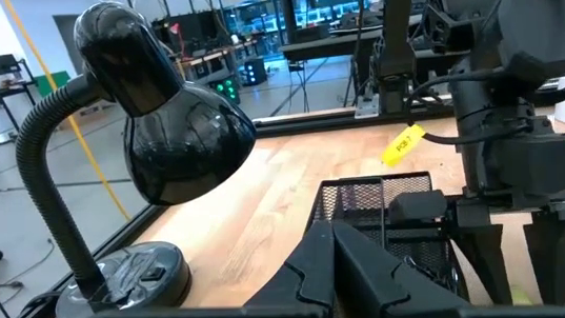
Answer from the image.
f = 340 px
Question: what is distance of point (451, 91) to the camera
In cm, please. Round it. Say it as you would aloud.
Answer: twenty-nine centimetres

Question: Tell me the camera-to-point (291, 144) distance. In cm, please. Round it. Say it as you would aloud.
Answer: seventy-one centimetres

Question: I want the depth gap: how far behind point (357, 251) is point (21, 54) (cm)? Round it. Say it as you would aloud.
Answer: five hundred twenty-three centimetres

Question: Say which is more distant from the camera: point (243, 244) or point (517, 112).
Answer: point (243, 244)

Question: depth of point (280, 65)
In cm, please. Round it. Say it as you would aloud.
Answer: five hundred six centimetres

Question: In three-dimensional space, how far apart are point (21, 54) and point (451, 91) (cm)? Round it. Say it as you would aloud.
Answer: six hundred sixty-four centimetres

